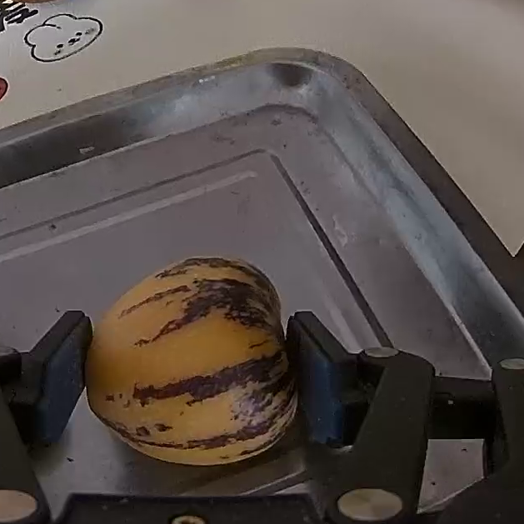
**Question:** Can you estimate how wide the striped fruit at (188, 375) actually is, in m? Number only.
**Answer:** 0.041

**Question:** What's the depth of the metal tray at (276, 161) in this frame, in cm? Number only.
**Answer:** 23.1

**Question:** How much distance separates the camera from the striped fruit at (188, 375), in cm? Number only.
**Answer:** 11.4

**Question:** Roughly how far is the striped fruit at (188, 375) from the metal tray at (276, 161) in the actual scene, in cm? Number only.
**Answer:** 12.9

